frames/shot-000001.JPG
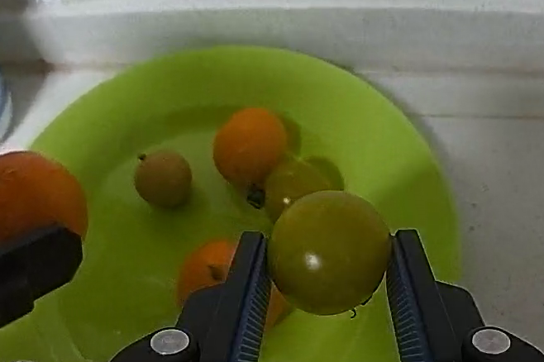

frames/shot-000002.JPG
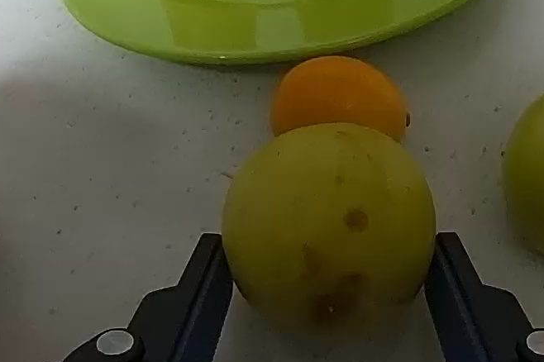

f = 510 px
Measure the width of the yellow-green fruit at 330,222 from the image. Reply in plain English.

About 0.046 m.

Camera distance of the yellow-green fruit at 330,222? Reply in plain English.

It's about 0.094 m away.

